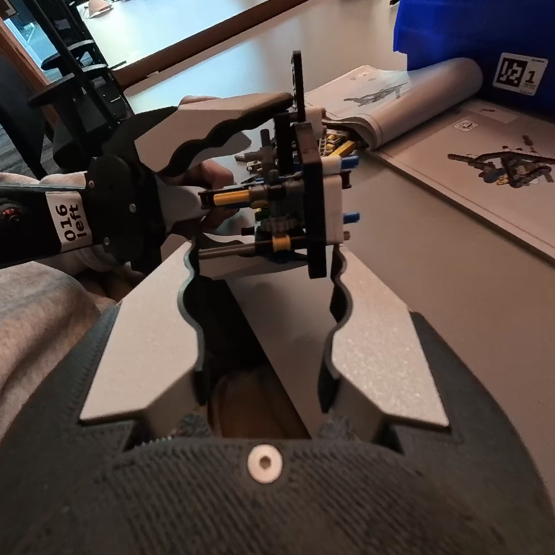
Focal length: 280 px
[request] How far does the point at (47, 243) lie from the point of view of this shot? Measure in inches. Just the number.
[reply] 6.5
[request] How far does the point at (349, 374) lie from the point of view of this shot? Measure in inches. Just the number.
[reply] 2.8
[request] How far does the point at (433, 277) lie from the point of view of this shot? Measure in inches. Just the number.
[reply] 8.0
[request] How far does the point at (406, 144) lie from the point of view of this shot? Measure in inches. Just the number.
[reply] 11.1
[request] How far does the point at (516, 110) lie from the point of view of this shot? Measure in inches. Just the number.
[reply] 11.0
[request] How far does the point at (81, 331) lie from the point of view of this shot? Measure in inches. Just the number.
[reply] 6.9
